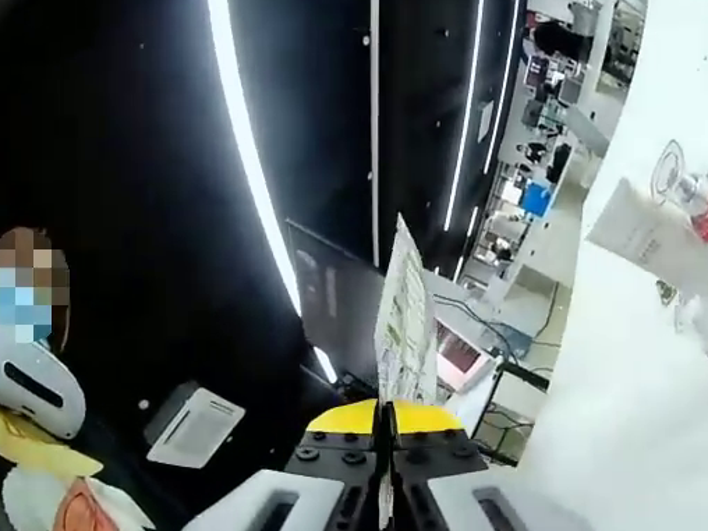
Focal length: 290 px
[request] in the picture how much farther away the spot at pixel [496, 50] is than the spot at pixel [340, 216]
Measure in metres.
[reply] about 0.75 m
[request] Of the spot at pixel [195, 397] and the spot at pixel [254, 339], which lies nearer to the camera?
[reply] the spot at pixel [195, 397]
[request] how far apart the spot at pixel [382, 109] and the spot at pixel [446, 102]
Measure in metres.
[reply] about 1.49 m
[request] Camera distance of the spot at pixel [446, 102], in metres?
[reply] about 3.82 m
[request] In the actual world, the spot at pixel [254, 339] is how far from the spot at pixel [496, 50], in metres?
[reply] about 6.31 m
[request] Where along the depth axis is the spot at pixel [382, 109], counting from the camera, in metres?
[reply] about 3.03 m
